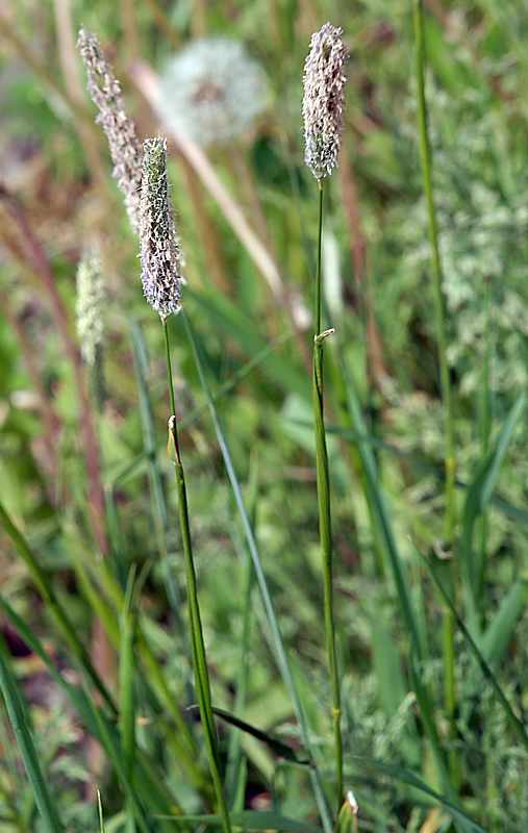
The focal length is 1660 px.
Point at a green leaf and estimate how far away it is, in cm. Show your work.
Pixel: (378, 505)
Edge pixels: (341, 361), (420, 657)
Span in pixels = √((420 − 341)² + (657 − 361)²) = 306 px
Physical span ≈ 9.4 cm
Distance from the camera = focal length × physical span / span in pixels = 1660 × 9.4 / 306 = 51.0 cm
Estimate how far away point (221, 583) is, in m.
0.69
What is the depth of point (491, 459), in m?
0.51
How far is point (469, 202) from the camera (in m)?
0.71
